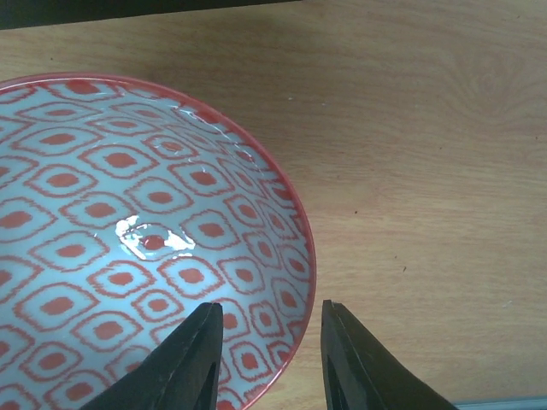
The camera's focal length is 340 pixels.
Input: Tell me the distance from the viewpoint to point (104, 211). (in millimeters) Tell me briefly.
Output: The depth of point (104, 211) is 146 millimeters.
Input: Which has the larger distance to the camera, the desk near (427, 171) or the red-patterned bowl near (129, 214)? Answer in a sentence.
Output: Between the red-patterned bowl near (129, 214) and the desk near (427, 171), the one that lies farther from the camera is the desk.
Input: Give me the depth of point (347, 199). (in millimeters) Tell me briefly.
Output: The camera is separated from point (347, 199) by 197 millimeters.
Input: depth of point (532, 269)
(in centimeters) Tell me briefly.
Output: The distance between the lens and point (532, 269) is 24.0 centimeters.
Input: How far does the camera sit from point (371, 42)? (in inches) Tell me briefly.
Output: The distance from the camera to point (371, 42) is 7.2 inches.
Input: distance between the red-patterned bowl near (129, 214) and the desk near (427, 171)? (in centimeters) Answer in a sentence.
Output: A straight line from the red-patterned bowl near (129, 214) to the desk near (427, 171) would be 17.1 centimeters long.
